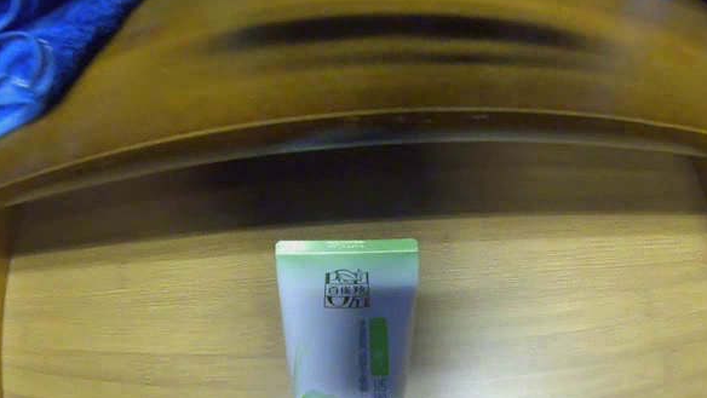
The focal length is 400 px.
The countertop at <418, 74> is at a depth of 9 centimetres.
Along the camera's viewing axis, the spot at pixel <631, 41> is 10 centimetres out.
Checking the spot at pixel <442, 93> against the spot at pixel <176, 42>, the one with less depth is the spot at pixel <442, 93>.
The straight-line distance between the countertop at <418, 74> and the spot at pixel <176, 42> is 8 centimetres.
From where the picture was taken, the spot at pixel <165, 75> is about 10 centimetres away.
